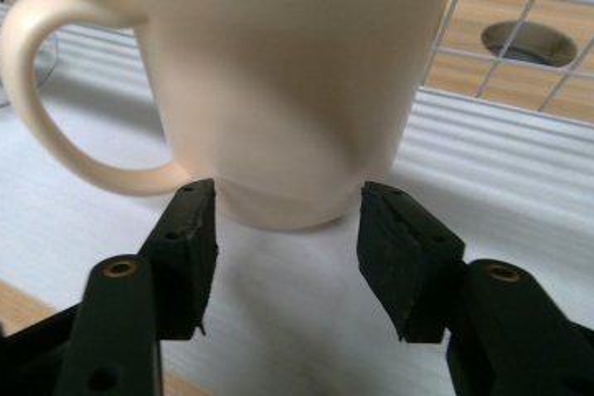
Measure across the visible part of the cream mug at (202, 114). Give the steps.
Physical size: about 9.3 cm
Endpoints: (18, 114), (408, 114)
Size in pixels = 408 - 18 = 390 px
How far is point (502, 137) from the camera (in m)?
0.146
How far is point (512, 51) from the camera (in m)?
0.207
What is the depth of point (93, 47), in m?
0.199
